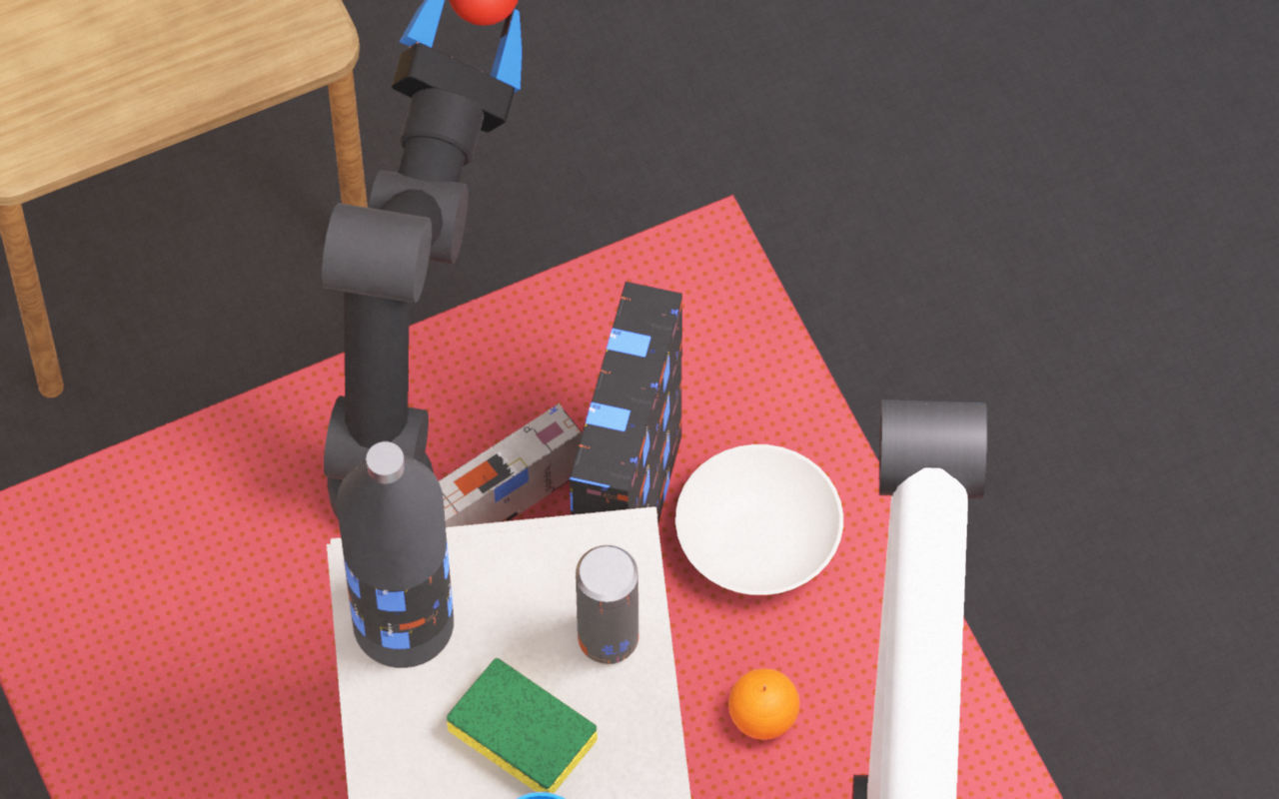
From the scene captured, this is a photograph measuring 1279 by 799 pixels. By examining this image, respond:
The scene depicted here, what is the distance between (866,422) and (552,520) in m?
1.255

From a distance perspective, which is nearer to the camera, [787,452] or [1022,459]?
[787,452]

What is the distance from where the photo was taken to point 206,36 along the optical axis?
16.875 ft

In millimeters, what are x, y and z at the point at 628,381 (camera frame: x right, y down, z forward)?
(-10, -16, 4311)

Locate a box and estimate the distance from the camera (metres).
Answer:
(513, 472), 4.492 metres

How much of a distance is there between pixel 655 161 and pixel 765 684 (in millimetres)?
1304

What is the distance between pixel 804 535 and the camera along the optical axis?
454.7 centimetres

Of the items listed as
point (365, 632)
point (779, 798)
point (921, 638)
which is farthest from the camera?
point (779, 798)

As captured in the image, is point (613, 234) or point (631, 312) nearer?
point (631, 312)

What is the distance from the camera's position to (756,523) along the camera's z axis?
455.6 centimetres

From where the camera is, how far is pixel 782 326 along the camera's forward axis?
15.286ft

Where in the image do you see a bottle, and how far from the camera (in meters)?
[396,558], 3.980 meters

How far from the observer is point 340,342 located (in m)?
5.494

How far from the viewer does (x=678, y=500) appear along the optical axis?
451.8cm

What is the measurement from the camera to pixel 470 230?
5.561 meters

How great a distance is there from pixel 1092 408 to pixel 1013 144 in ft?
1.163

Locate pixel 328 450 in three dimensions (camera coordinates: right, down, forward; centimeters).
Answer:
(-28.6, 4.7, 445.5)

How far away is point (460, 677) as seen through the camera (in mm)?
4166

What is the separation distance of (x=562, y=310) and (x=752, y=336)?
0.609 ft
